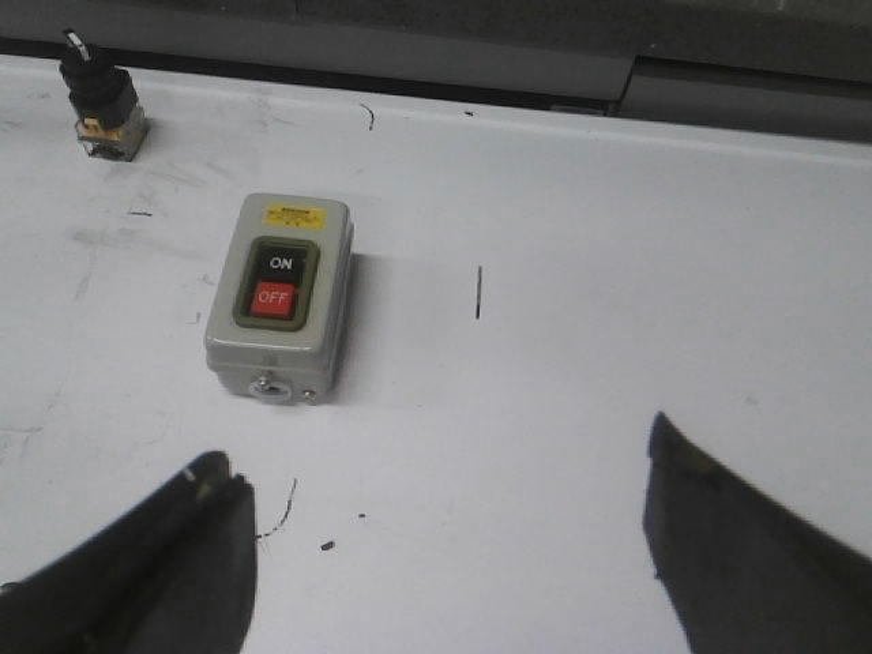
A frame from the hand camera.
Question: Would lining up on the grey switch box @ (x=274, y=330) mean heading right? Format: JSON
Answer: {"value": false}

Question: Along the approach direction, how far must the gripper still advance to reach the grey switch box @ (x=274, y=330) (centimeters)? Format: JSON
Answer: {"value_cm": 18.7}

